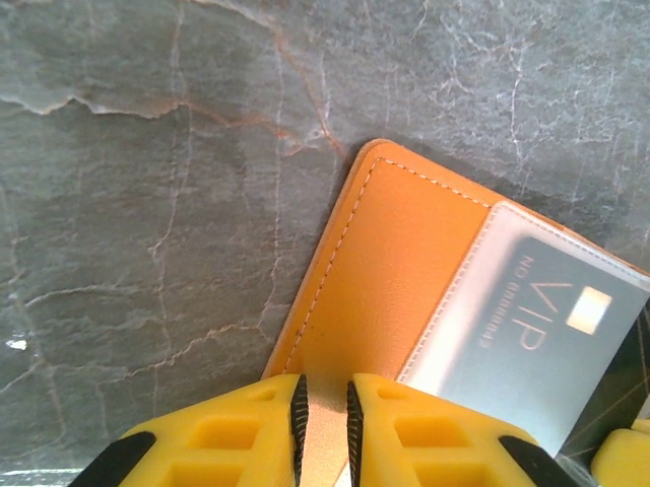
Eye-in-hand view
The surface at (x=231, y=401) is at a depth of 7.6 centimetres.
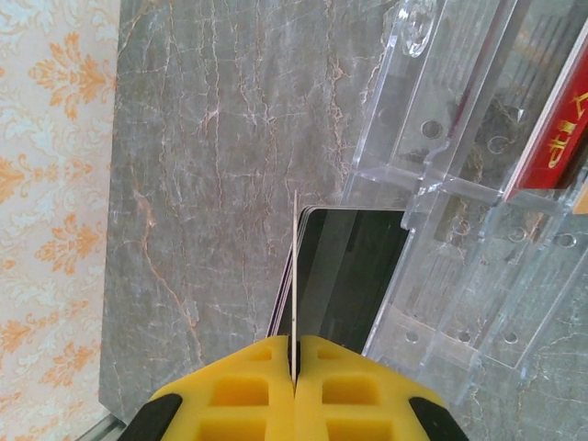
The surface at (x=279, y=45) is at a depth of 22.3 centimetres.
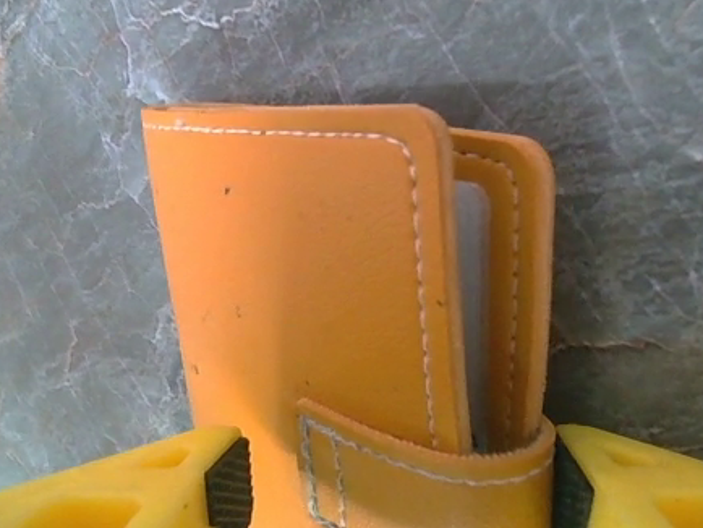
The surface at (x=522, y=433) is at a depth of 8.0 centimetres.
